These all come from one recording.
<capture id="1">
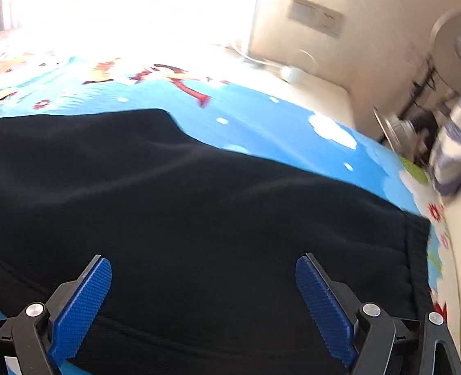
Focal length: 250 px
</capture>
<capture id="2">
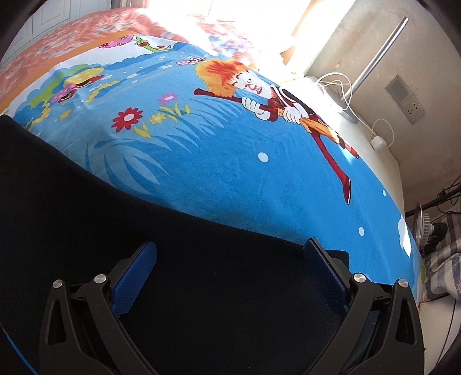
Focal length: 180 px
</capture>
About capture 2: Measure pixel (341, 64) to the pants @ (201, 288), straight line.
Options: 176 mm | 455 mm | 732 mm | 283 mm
732 mm
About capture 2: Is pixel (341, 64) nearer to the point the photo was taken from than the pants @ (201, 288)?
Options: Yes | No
No
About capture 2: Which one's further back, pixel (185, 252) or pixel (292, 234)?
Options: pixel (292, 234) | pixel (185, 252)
pixel (292, 234)
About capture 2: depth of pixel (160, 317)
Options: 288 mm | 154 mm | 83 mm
83 mm
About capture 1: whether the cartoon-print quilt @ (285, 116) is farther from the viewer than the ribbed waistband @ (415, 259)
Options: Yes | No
Yes
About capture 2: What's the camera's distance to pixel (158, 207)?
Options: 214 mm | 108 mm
108 mm
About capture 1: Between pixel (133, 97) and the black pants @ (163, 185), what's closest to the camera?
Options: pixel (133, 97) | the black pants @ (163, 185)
the black pants @ (163, 185)
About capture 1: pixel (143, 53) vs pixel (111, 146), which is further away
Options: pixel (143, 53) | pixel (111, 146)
pixel (143, 53)
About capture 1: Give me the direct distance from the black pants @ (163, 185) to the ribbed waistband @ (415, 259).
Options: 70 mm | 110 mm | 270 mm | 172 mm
270 mm
